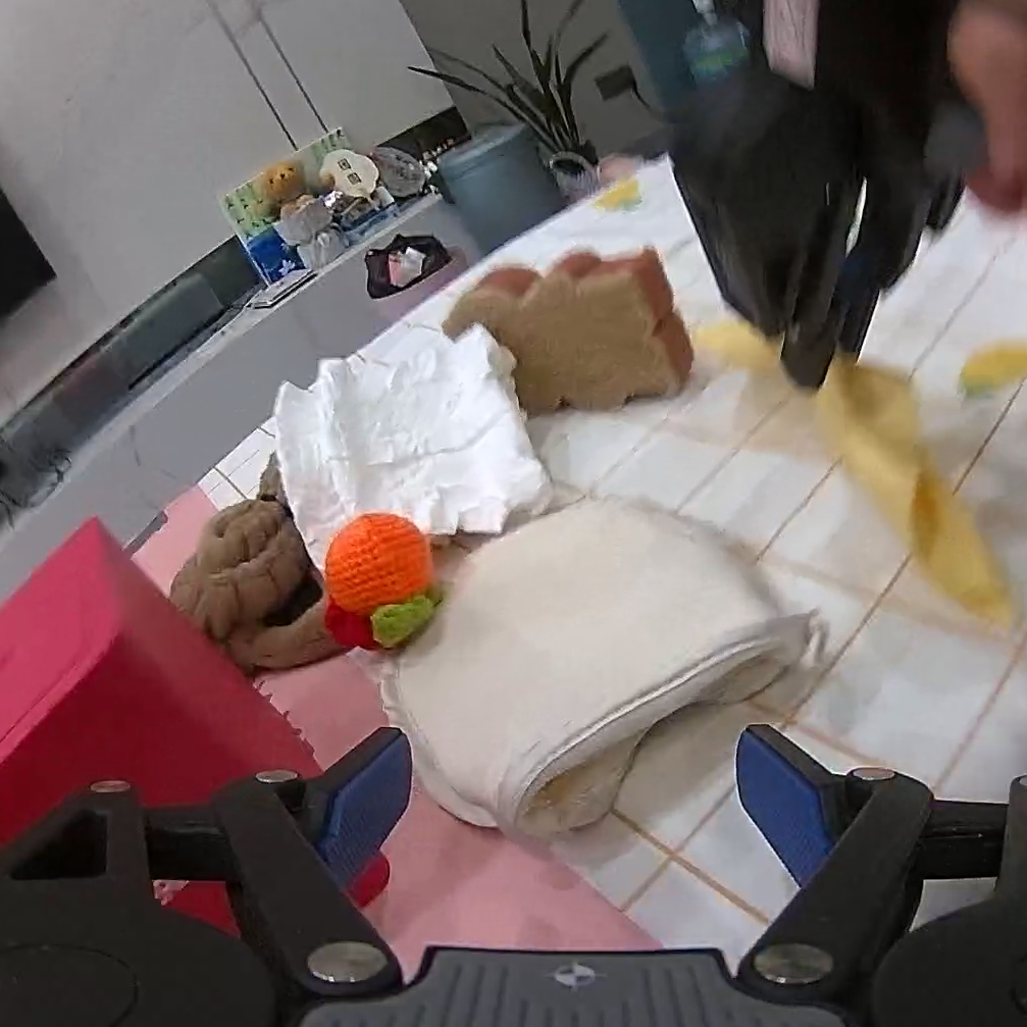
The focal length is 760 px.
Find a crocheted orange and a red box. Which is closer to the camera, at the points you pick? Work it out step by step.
Crocheted orange: pixel (378, 563), depth ≈ 26.9 cm
Red box: pixel (60, 716), depth ≈ 14.4 cm
Comparison: 14.4 < 26.9
Answer: red box
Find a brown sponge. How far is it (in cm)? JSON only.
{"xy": [580, 339], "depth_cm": 33.5}
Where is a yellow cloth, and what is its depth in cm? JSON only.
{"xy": [907, 481], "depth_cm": 22.5}
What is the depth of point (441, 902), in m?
0.20
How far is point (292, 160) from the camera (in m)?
1.67
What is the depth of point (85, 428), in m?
1.60
